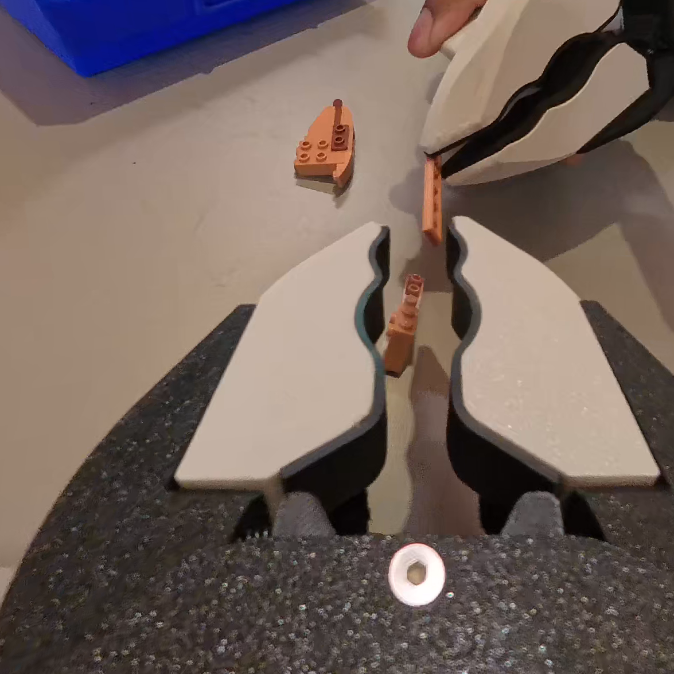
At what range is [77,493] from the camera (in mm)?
73

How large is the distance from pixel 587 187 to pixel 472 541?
23.5 cm

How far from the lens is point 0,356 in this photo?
0.181 meters

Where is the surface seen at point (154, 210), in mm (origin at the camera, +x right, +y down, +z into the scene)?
(-74, -57, 207)

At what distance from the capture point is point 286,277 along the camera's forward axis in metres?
0.105

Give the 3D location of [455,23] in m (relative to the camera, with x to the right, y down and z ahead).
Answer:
(0.042, -0.113, 0.144)

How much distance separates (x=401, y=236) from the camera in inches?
8.17

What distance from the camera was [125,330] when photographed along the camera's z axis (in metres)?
0.186

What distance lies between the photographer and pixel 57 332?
0.185 metres

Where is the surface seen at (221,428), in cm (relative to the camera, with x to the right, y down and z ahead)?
(-1.6, 1.2, 7.8)

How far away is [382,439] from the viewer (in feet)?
0.266

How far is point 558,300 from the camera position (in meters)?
0.088

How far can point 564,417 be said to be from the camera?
69 millimetres
